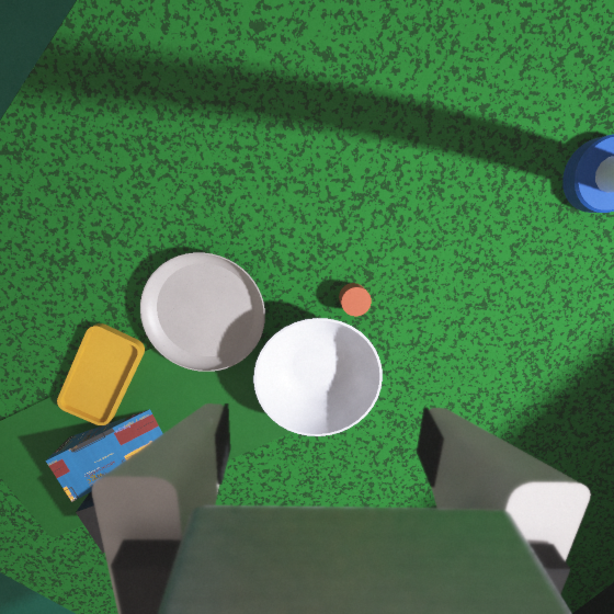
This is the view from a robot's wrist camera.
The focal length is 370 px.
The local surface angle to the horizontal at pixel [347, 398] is 47 deg.
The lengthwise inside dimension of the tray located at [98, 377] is 12.8 cm.
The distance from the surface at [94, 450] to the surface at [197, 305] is 24.5 cm.
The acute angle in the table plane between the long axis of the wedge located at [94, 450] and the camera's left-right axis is 20 deg.
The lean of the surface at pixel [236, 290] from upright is 90 deg.
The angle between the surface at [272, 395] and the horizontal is 57 deg.
